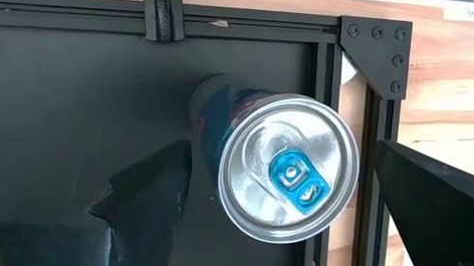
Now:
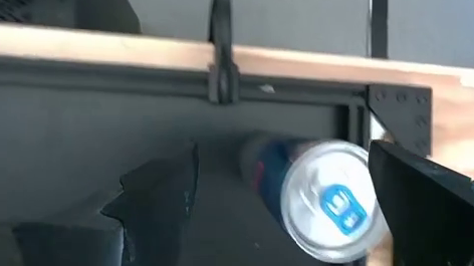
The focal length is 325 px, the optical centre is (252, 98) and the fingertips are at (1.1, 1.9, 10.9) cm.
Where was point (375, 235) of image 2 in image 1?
[339, 205]
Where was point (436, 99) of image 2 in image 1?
[415, 35]
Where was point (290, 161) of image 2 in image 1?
[233, 125]
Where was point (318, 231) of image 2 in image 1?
[267, 209]
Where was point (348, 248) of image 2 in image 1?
[306, 225]
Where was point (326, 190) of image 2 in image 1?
[277, 158]
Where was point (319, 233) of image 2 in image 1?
[269, 211]
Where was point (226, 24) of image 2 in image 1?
out of view
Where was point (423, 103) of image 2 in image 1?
[401, 40]
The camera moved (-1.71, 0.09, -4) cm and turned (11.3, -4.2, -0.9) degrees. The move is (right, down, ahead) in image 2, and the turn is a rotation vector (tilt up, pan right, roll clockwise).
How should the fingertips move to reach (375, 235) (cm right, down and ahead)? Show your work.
Same point in image 1: (339, 205)
Lens distortion: small
Corrected for the turn = (339, 205) rotated by (-11.3, 4.2, 0.9) degrees = (372, 288)
Disparity in y = 288 - 235 = 53 px
Pixels from centre = 288 - 98 = 190 px
Depth = (focal length · move down - pixels from centre · move ahead) / disparity = (325 · 0.09 - 190 · (-4)) / 53 = (29.25 - (-760)) / 53 = 789.25 / 53 = 14.9 cm
Right of the camera = (x - centre x) · depth / focal length = (375 - 252) · 14.9 / 325 = 5.6 cm
Down from the camera = (y - centre y) · depth / focal length = (235 - 98) · 14.9 / 325 = 6.3 cm
Offset = (right, down, depth) - fingertips = (5.6, 6.3, 14.9) - (1.1, 1.9, 10.9) = (4.5, 4.4, 4.0) cm
Between the fingers? no
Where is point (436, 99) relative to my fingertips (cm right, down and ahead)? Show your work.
Same point in image 1: (415, 35)
Lens distortion: small
Corrected for the turn = (415, 35) rotated by (-11.3, 4.2, 0.9) degrees = (443, 101)
Disparity in x = 443 - 436 = 7 px, too small to triangulate
Depth ≈ 30.3 cm
Right of the camera ≈ 17.4 cm
Down from the camera ≈ 0.1 cm
Offset = (right, down, depth) - fingertips = (17.4, 0.1, 30.3) - (1.1, 1.9, 10.9) = (16.3, -1.8, 19.4) cm
Between the fingers? no
